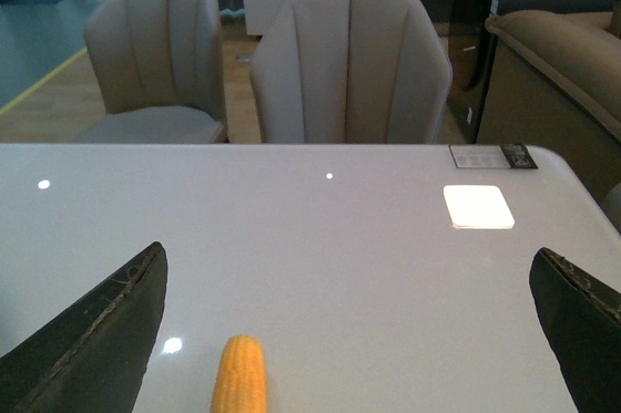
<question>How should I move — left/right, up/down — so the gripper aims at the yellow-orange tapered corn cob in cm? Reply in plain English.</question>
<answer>6.7 cm left and 27.4 cm down in the gripper's own frame.</answer>
